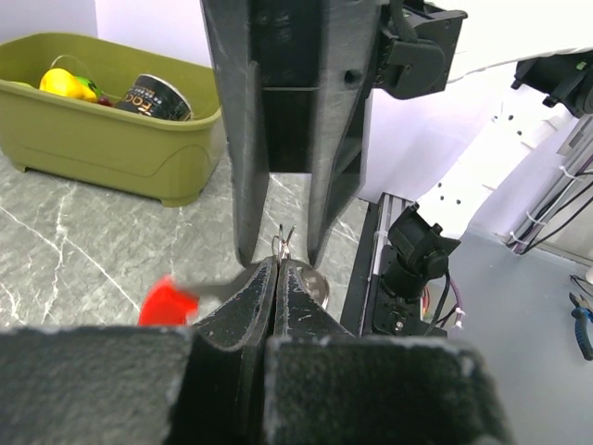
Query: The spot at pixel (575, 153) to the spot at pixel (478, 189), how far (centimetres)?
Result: approximately 34.8 cm
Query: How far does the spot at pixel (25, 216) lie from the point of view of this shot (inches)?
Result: approximately 21.1 in
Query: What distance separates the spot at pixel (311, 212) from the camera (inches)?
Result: approximately 5.8 in
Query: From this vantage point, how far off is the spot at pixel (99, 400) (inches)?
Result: approximately 1.2 in
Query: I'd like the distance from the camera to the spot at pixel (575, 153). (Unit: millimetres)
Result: approximately 642 mm
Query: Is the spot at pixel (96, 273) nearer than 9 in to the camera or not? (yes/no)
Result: no
